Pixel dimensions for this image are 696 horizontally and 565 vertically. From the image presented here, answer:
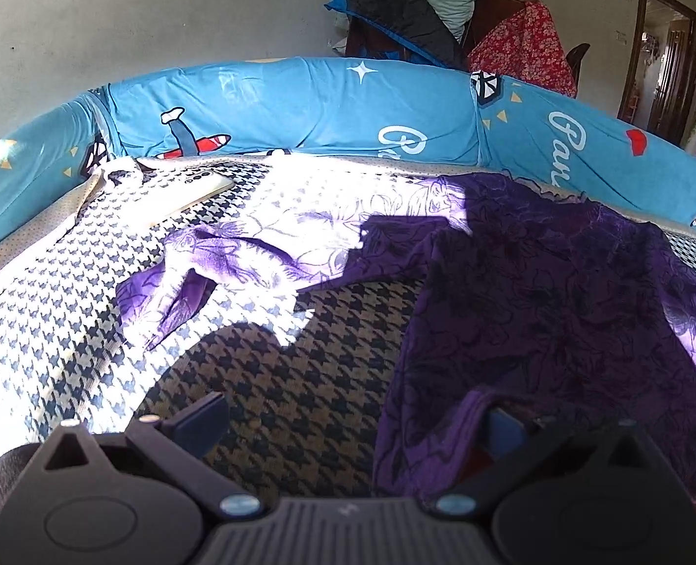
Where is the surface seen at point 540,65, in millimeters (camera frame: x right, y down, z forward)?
(704, -821, 1044)

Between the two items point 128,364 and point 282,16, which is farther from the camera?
point 282,16

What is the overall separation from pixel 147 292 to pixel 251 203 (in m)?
0.21

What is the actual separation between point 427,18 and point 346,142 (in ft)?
3.16

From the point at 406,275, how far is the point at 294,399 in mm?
173

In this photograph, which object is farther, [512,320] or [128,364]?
[512,320]

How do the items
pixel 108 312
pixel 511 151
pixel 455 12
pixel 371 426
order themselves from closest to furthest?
pixel 371 426
pixel 108 312
pixel 511 151
pixel 455 12

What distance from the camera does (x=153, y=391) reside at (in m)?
0.25

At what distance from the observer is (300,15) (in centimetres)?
117.2

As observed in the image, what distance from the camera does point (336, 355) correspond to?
0.963 feet

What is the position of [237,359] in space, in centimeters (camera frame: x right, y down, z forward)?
(-8.9, 6.1, 28.1)

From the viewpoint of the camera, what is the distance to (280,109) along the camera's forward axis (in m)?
0.55

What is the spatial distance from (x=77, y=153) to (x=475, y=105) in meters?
0.68

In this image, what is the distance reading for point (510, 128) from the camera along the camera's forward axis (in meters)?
0.53

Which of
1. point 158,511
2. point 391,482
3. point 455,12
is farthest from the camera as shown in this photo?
point 455,12

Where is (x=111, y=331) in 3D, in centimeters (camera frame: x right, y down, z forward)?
(-21.9, 4.2, 28.5)

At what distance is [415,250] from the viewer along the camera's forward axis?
14.71 inches

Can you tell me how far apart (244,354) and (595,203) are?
567mm

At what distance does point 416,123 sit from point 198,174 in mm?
350

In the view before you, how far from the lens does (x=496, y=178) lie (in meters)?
0.50

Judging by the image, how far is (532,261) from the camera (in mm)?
390

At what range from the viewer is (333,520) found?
52mm

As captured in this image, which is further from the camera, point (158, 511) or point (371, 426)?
point (371, 426)
